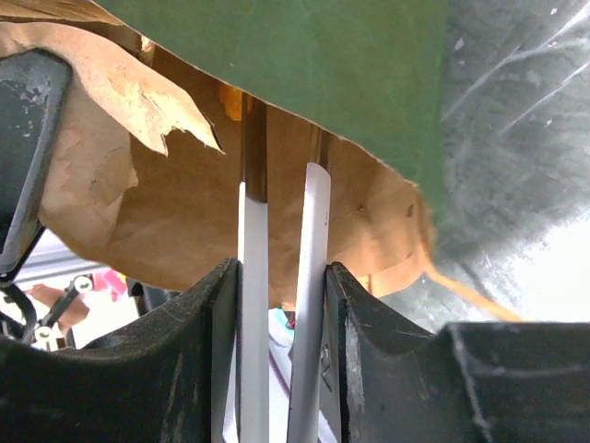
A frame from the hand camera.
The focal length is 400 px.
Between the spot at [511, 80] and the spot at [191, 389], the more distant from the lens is the spot at [511, 80].
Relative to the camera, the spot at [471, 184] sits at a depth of 9.0 inches.
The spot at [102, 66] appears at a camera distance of 4.9 inches.
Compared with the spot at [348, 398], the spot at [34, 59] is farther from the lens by 1.8 inches.
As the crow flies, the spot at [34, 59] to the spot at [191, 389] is 4.6 inches.
